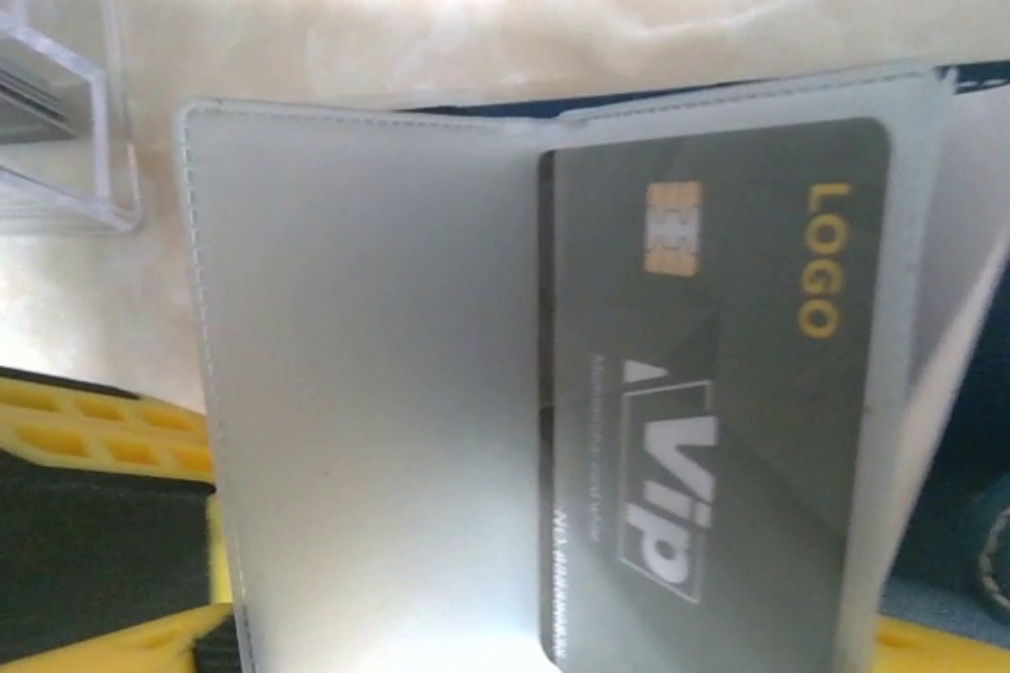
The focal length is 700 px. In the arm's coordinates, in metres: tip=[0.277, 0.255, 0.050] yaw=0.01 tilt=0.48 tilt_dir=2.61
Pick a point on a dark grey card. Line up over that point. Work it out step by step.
Dark grey card: pixel (731, 438)
Going straight down, the gripper lands at: (578, 564)
Offset right in the picture ~ 0.024 m
Offset up in the picture ~ 0.029 m
Picture right, in the arm's axes = (cos(yaw), sin(yaw)) = (cos(0.01), sin(0.01)) = (1.000, 0.010)
Picture up, in the arm's axes = (-sin(yaw), cos(yaw)) = (-0.010, 1.000)
Move = offset right * picture right + offset up * picture up = 0.024 * (1.000, 0.010) + 0.029 * (-0.010, 1.000) = (0.024, 0.029) m
New position = tip + move = (0.277, 0.255) + (0.024, 0.029) = (0.301, 0.284) m
Distance to move = sqrt(0.024**2 + 0.029**2) = 0.038 m
Lined up to begin with (within 0.02 m)? 0.038 >= 0.02, so no
